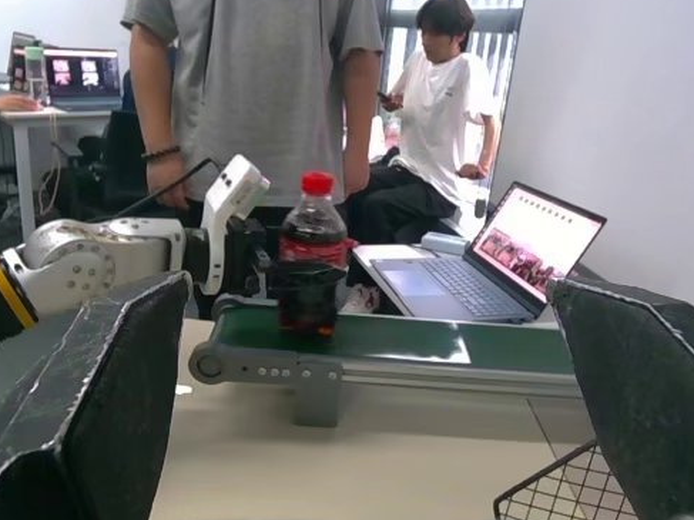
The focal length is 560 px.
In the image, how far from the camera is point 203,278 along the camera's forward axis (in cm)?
47.1

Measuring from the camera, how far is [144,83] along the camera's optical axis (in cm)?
99.5

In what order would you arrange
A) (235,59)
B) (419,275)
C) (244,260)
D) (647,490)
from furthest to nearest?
(419,275) → (235,59) → (244,260) → (647,490)

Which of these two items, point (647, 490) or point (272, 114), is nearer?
point (647, 490)

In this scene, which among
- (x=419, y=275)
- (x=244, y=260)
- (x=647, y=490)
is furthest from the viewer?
(x=419, y=275)

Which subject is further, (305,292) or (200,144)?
(200,144)

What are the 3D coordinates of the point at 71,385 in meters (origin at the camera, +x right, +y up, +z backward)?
(-0.031, -0.014, -0.062)

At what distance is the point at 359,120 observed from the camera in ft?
3.573

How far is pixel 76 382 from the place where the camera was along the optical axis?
0.204 ft

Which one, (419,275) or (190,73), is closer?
(190,73)

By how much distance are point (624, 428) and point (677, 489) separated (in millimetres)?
11

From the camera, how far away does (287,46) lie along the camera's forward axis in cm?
97.0

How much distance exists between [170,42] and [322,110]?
305 mm

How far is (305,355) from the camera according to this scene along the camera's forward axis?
1.639 feet

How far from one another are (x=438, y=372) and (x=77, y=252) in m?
0.315

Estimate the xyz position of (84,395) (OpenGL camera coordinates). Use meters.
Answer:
(-0.028, -0.015, -0.060)

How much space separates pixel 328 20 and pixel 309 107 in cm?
15.9

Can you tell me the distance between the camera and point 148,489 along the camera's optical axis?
81 mm

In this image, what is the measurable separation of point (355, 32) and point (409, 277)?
55.1 cm

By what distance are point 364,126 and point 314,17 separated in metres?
0.227

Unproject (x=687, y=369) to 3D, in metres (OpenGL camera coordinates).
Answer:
(0.042, -0.013, -0.070)

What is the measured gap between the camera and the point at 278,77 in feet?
3.226

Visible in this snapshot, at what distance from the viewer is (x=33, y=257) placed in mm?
373
